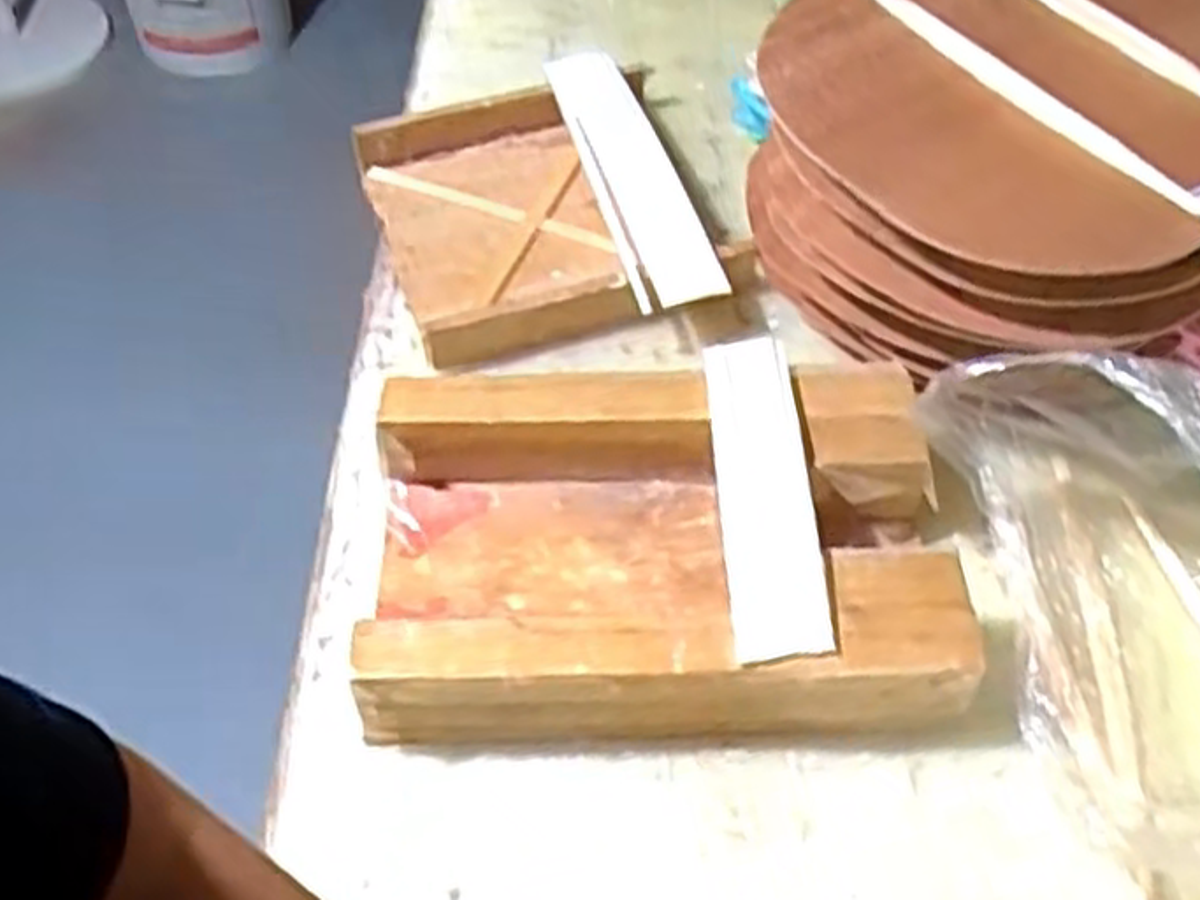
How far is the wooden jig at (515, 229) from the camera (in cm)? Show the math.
Edges: (451, 105), (536, 350)
Physical size ≈ 16.4 cm
Apparent size = sqrt((536 - 451)^2 + (350 - 105)^2) = 259 px
Focal length ≈ 1250 px
Depth = focal length * physical size / apparent size = 1250 * 16.4 / 259 = 79.2 cm
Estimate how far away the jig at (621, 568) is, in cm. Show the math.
Edges: (350, 643), (980, 627)
Physical size ≈ 29.9 cm
Apparent size = sqrt((980 - 350)^2 + (643 - 627)^2) = 630 px
Depth = focal length * physical size / apparent size = 1250 * 29.9 / 630 = 59.3 cm
